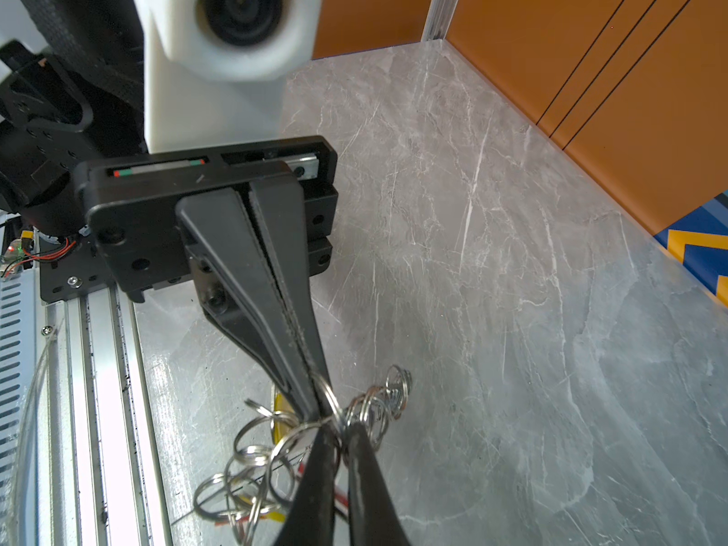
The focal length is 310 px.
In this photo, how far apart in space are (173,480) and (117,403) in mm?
91

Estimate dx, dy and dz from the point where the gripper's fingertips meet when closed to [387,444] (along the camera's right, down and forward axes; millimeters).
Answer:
(30, 111, 215)

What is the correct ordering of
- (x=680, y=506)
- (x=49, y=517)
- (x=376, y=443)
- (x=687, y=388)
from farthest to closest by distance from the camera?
(x=687, y=388) → (x=680, y=506) → (x=49, y=517) → (x=376, y=443)

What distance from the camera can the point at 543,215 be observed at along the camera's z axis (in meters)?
0.49

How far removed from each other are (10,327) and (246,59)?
1.373 feet

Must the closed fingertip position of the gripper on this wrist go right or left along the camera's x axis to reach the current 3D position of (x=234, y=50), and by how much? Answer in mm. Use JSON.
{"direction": "left", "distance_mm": 23}

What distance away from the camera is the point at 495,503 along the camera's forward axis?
30.5cm

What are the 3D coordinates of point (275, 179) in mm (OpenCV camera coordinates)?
(-34, -34, 114)

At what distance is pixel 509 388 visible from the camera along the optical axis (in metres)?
0.36

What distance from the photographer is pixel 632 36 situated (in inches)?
18.78

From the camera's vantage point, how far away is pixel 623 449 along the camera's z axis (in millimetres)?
351

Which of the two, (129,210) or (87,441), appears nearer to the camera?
(129,210)

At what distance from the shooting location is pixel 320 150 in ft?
0.47

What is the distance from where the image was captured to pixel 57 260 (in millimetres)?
322

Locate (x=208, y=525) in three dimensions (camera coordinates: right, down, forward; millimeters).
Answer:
(-133, 200, 256)

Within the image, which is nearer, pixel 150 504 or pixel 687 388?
pixel 150 504

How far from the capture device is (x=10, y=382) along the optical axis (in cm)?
27.2

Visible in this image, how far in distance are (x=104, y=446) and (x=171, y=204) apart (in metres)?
0.29

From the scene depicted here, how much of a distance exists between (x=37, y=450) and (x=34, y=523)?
53 millimetres

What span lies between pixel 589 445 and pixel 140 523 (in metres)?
0.43

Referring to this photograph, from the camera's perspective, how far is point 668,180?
503 millimetres

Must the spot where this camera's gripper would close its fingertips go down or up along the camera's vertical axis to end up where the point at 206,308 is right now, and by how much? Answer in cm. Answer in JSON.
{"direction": "up", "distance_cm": 3.3}

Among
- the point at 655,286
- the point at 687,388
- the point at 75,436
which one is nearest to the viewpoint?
the point at 75,436

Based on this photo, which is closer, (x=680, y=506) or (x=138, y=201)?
(x=138, y=201)

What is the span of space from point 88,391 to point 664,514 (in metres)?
0.57

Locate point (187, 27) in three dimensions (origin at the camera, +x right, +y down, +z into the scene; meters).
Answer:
(-0.038, -0.049, 0.061)

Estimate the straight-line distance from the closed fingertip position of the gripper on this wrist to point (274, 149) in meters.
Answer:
0.11
